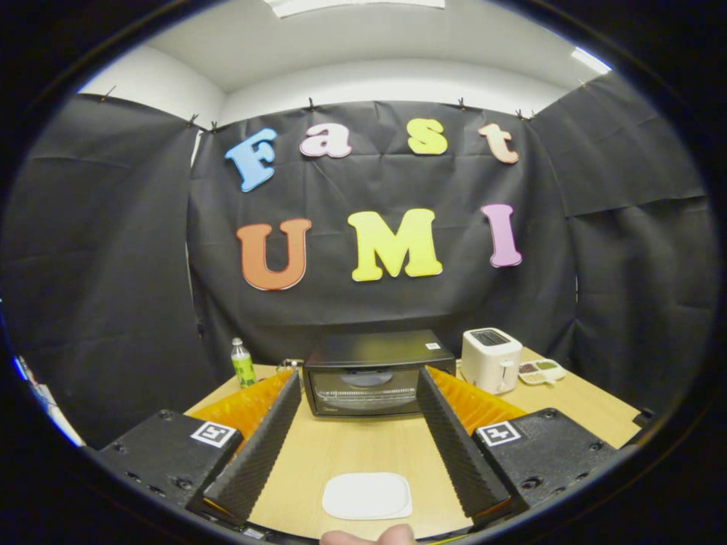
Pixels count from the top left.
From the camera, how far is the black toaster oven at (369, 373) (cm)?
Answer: about 49.0 centimeters
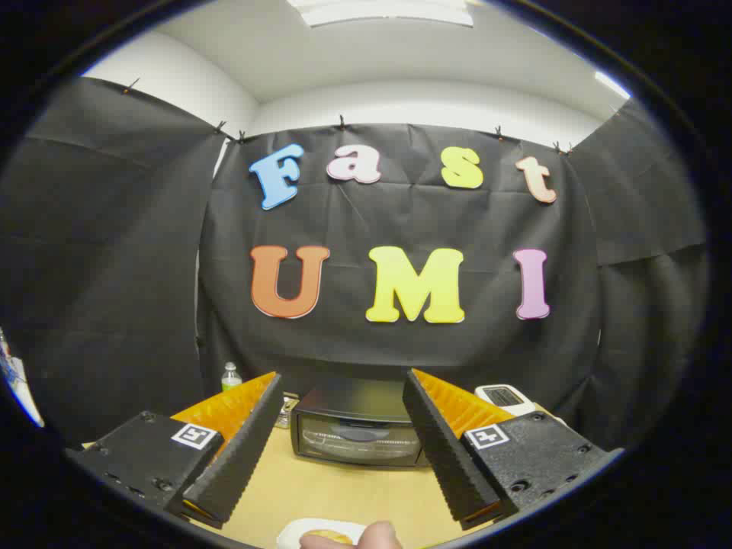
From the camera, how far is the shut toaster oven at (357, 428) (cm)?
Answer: about 38.2 centimeters
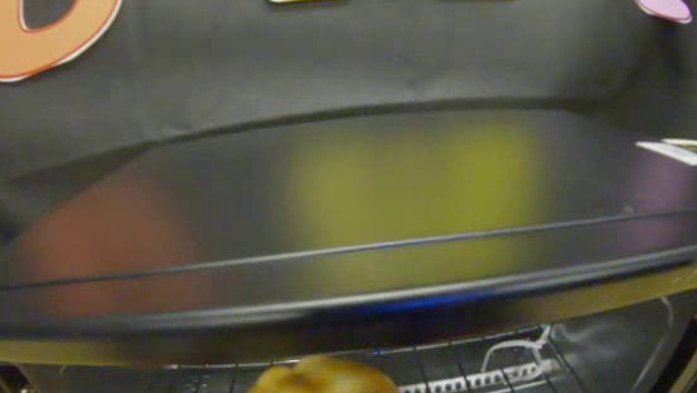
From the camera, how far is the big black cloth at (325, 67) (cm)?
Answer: about 46.0 centimeters
